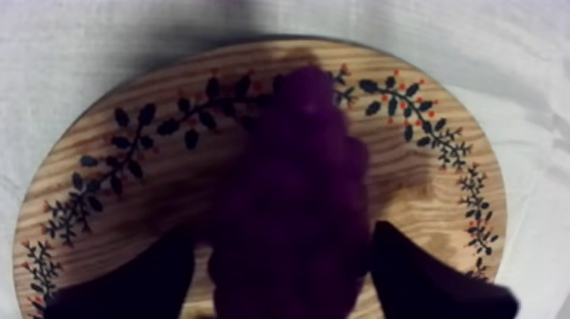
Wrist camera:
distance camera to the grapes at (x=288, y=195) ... 9.6 centimetres
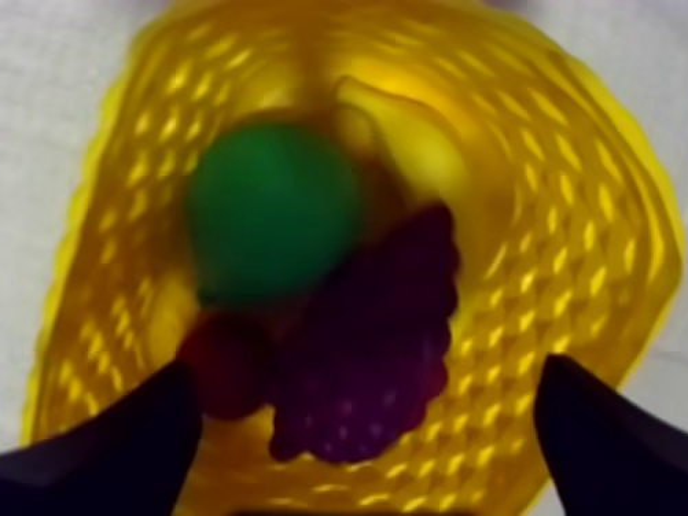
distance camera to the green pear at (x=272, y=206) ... 17.5 centimetres
